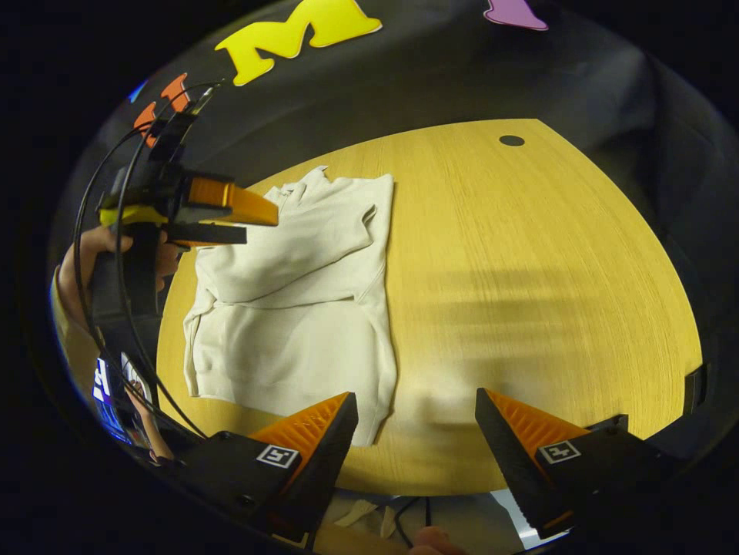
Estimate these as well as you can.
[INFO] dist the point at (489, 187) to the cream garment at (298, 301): 341 mm
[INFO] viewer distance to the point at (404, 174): 415 mm
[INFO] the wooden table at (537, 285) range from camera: 226 mm
